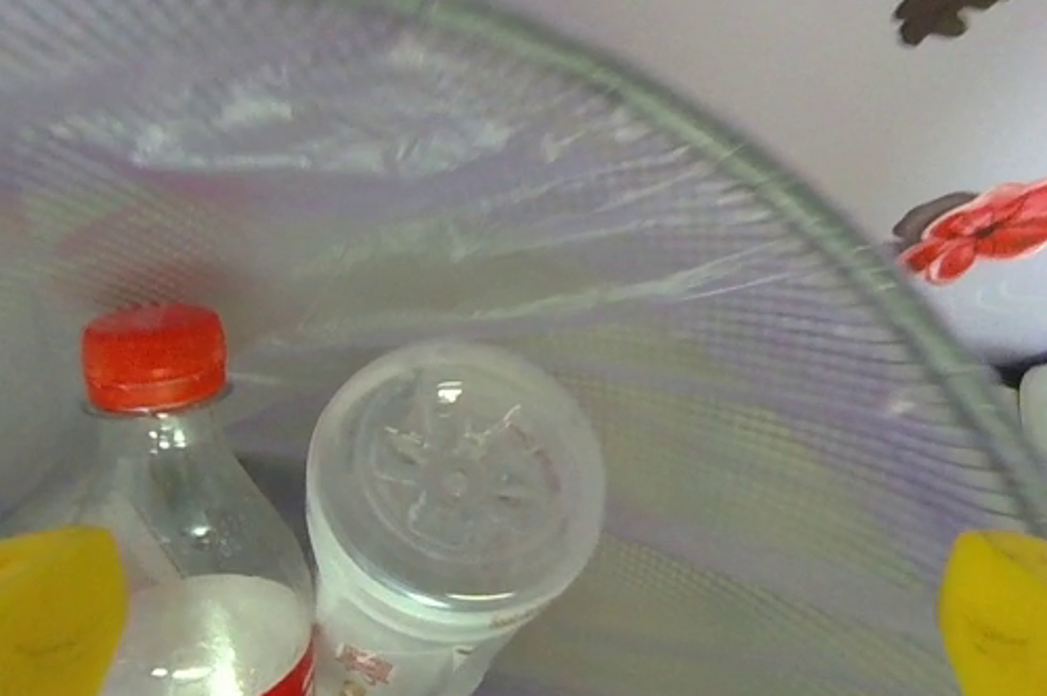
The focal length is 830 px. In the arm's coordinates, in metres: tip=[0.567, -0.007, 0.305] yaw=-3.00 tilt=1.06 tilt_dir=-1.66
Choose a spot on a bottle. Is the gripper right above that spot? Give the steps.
Bottle: at (210, 671)
Where the gripper would land: (349, 607)
Gap right in the picture ≈ -0.025 m
Gap up in the picture ≈ -0.013 m
Picture right, in the arm's axes = (cos(yaw), sin(yaw)) = (cos(-3.00), sin(-3.00)) = (-0.990, -0.141)
Picture up, in the arm's axes = (-sin(yaw), cos(yaw)) = (0.141, -0.990)
Move = gap right × picture right + gap up × picture up = -0.025 × (-0.990, -0.141) + (-0.013) × (0.141, -0.990) = (0.023, 0.016) m
Goal = tip + move = (0.567, -0.007) + (0.023, 0.016) = (0.590, 0.009) m
Length of the move = √(0.023² + 0.016²) = 0.028 m
Lined up (within 0.02 m)? 0.028 ≥ 0.02, so no
